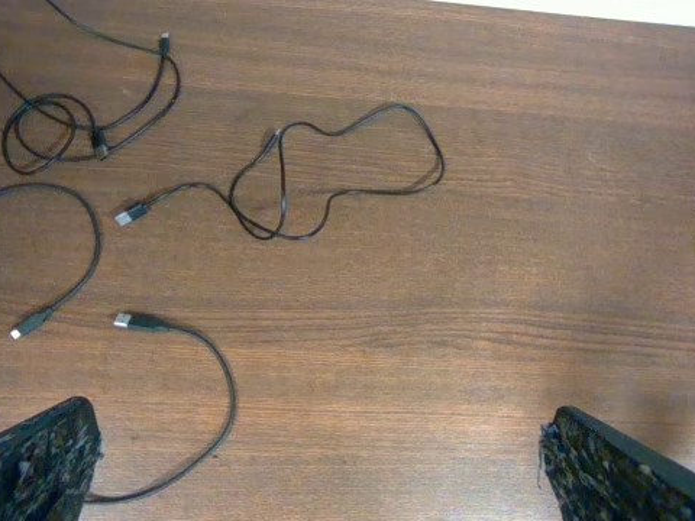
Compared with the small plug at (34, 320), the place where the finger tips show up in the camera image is lower.
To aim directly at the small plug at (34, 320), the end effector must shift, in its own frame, down.
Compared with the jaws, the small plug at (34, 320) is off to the left.
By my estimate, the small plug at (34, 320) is 0.434 meters from the camera.
